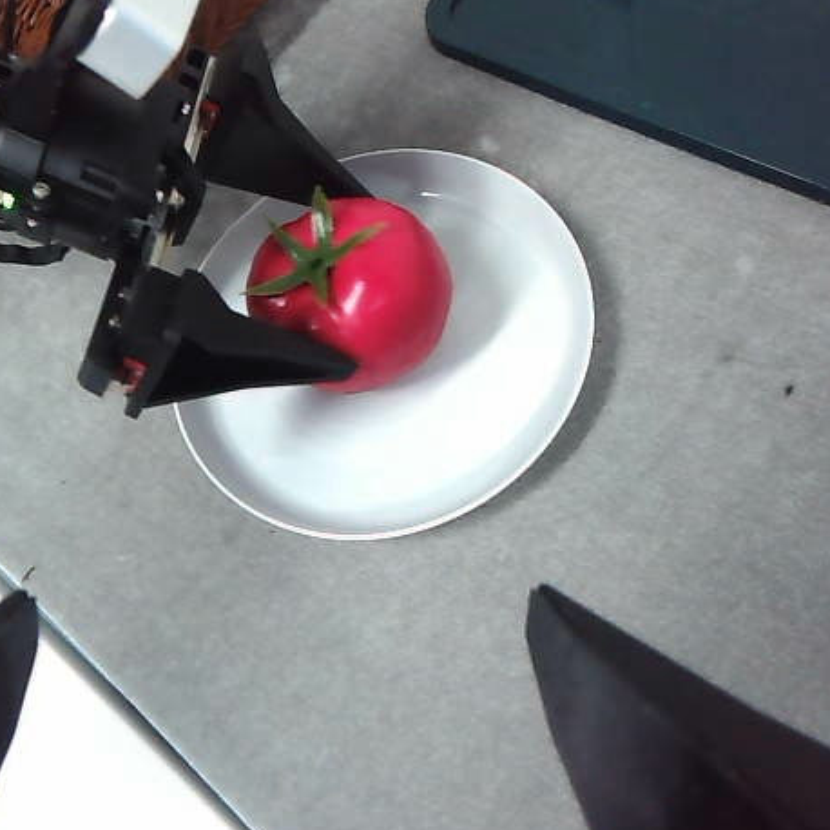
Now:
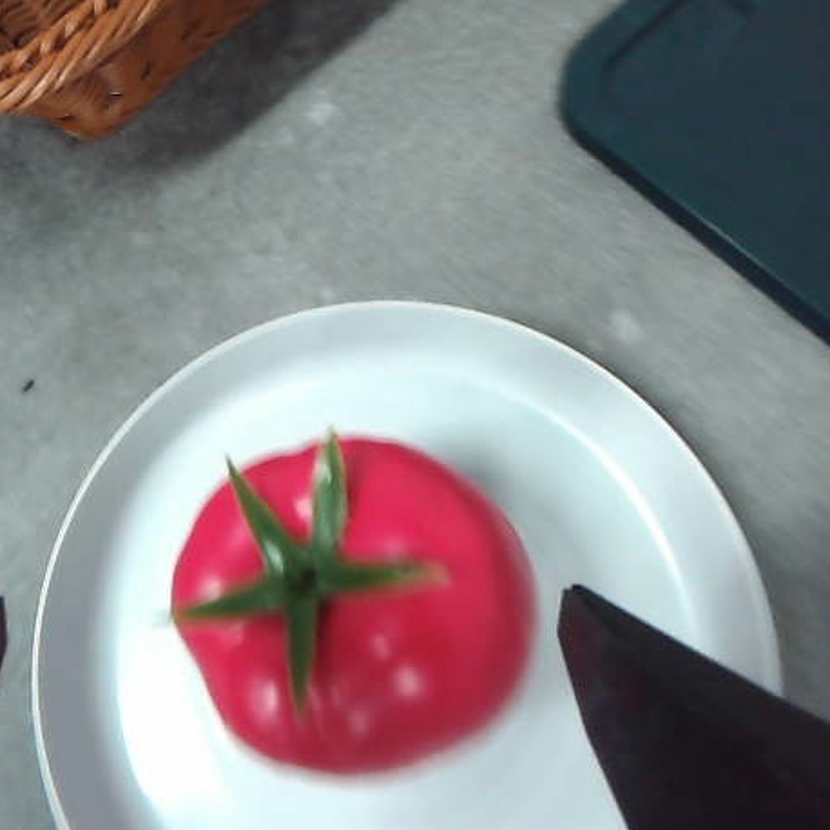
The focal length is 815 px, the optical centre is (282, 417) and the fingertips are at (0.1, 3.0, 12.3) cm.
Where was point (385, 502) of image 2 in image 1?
[352, 218]
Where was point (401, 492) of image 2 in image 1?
[361, 213]
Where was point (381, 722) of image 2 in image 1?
[366, 320]
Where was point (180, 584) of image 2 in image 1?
[251, 283]
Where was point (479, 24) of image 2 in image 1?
[373, 5]
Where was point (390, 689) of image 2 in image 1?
[367, 304]
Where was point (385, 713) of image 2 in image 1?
[367, 316]
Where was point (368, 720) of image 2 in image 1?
[360, 320]
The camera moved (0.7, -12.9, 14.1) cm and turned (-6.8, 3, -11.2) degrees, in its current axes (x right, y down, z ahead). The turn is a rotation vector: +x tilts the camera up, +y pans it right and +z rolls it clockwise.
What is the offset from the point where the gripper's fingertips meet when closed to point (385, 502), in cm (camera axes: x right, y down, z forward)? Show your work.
Match in image 1: (352, 218)
Lens distortion: small
With the camera's turn undone = (352, 218) rotated by (6.8, -3, 11.2) degrees = (359, 128)
Disparity in y = 128 - 502 = -374 px
Pixels from centre = 128 - 417 = -289 px
Depth = (focal length * move down - pixels from centre * move ahead) / disparity = (815 * (-12.9) - (-289) * 14.1) / (-374) = (-10513.5 - (-4074.9)) / (-374) = -6438.6 / (-374) = 17.2 cm
Right of the camera = (x - centre x) * depth / focal length = (385 - 282) * 17.2 / 815 = 2.2 cm
Down from the camera = (y - centre y) * depth / focal length = (502 - 417) * 17.2 / 815 = 1.8 cm
From the fingertips = (right, down, depth) - fingertips = (2.2, 1.8, 17.2) - (0.1, 3.0, 12.3) = (2.1, -1.2, 4.9) cm
Between the fingers? no
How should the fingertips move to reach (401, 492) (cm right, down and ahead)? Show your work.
Match in image 1: (361, 213)
Lens distortion: small
With the camera's turn undone = (361, 213) rotated by (6.8, -3, 11.2) degrees = (369, 124)
Disparity in y = 124 - 492 = -368 px
Pixels from centre = 124 - 417 = -293 px
Depth = (focal length * move down - pixels from centre * move ahead) / disparity = (815 * (-12.9) - (-293) * 14.1) / (-368) = (-10513.5 - (-4131.3)) / (-368) = -6382.2 / (-368) = 17.3 cm
Right of the camera = (x - centre x) * depth / focal length = (401 - 282) * 17.3 / 815 = 2.5 cm
Down from the camera = (y - centre y) * depth / focal length = (492 - 417) * 17.3 / 815 = 1.6 cm
From the fingertips = (right, down, depth) - fingertips = (2.5, 1.6, 17.3) - (0.1, 3.0, 12.3) = (2.4, -1.4, 5.0) cm
Between the fingers? no
